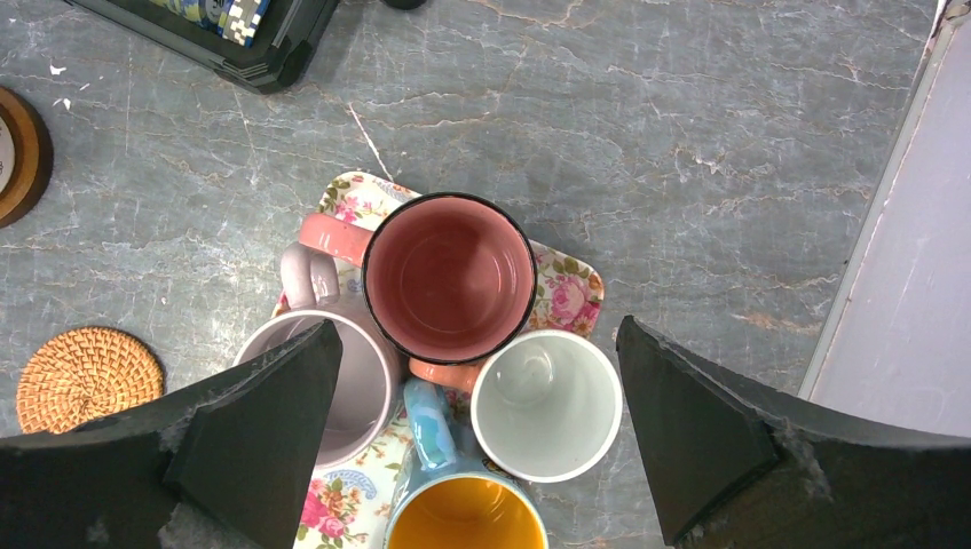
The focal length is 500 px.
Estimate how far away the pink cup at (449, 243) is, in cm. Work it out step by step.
Physical size ≈ 8.2 cm
Edge pixels: (370, 313), (493, 205)
Size in pixels = √((493 - 370)² + (313 - 205)²) = 164 px
Depth = focal length · physical size / size in pixels = 500 · 8.2 / 164 = 25.0 cm
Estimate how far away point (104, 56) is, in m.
0.36
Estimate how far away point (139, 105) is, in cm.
35.8
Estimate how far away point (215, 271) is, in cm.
35.9
